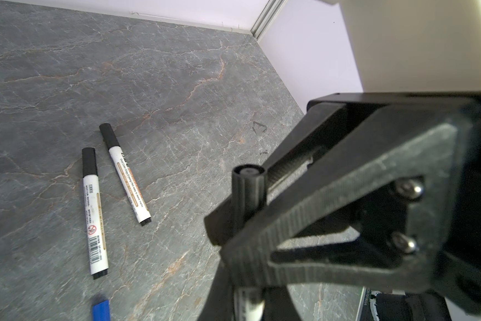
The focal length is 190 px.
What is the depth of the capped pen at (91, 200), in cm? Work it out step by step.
Real size ≈ 13.5 cm
Edge pixels: (85, 148), (100, 276)
Apparent size = √((100 - 85)² + (276 - 148)²) = 129 px
Distance = focal length × real size / apparent size = 190 × 13.5 / 129 = 19.9 cm
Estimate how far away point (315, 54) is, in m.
0.59
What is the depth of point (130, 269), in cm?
21.1
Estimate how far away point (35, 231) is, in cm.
18.4
